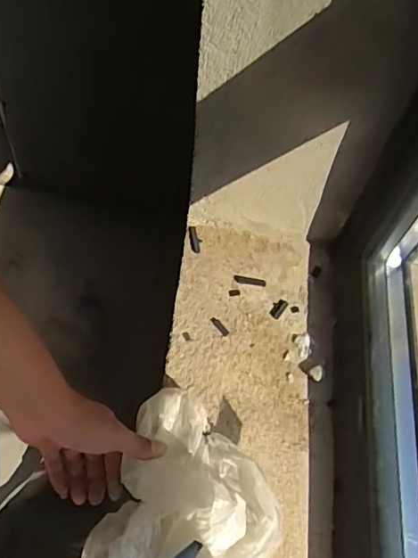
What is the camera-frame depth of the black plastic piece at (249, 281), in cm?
70.0
